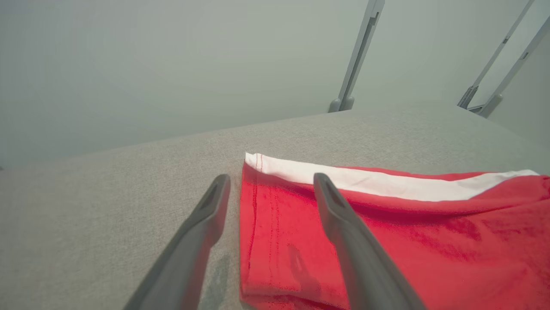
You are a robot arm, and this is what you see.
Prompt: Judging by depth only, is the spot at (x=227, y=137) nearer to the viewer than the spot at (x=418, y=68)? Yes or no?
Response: yes

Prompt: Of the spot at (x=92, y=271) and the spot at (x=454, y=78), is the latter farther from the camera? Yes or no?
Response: yes

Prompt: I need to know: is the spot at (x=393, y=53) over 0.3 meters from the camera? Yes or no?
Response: yes

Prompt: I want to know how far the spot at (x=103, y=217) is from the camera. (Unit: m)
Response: approx. 0.182 meters

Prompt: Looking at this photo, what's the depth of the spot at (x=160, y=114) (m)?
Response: approx. 0.500 meters

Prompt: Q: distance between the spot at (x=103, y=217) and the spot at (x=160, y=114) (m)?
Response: approx. 0.370 meters

